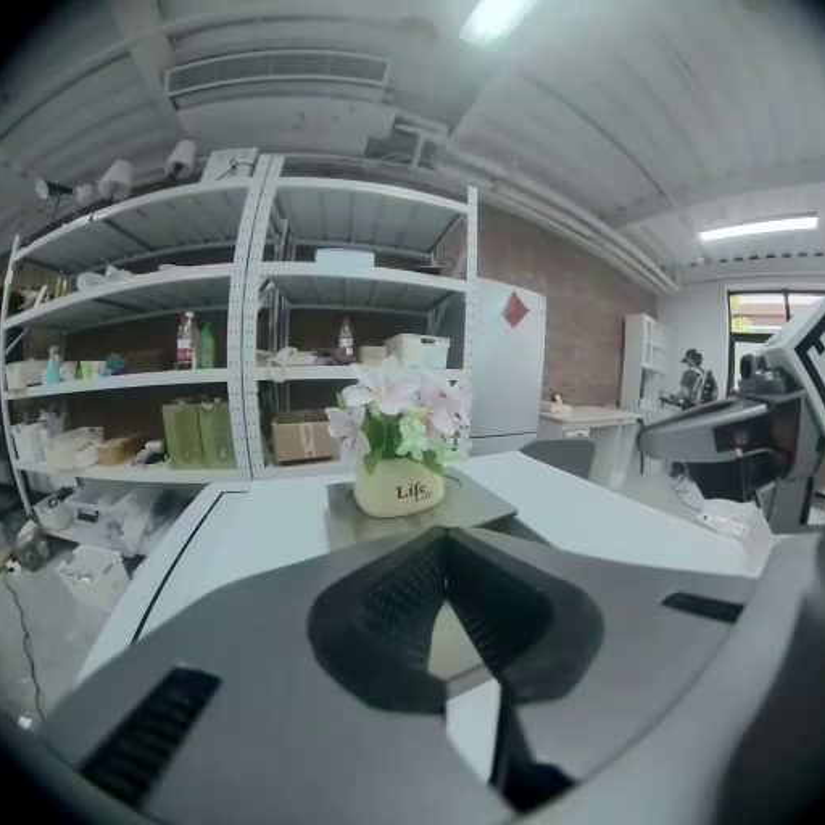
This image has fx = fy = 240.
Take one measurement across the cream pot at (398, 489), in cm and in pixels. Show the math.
Actual size: about 11.9 cm
Edge pixels: (353, 486), (443, 490)
Size in the image = sqrt((443 - 353)^2 + (490 - 486)^2) = 90 px
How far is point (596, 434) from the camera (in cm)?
206.3
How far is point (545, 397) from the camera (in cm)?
225.6
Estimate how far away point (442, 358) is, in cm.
113.1
